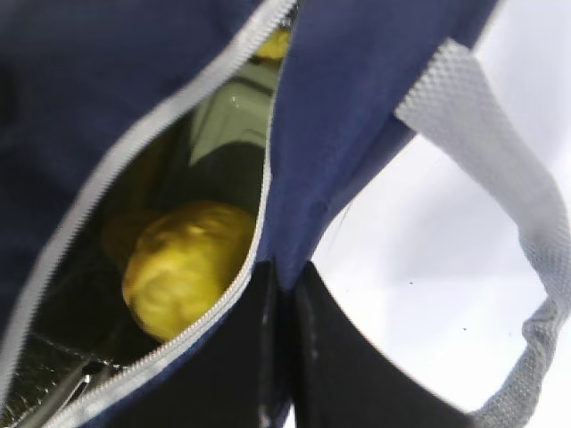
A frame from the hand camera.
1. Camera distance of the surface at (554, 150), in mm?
about 321 mm
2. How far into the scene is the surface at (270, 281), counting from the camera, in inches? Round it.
about 4 in
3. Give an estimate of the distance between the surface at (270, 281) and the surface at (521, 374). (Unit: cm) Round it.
about 30 cm
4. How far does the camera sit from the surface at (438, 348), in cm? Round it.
about 33 cm
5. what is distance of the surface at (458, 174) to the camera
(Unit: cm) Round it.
about 33 cm
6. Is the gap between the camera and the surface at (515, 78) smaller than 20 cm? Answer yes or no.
no
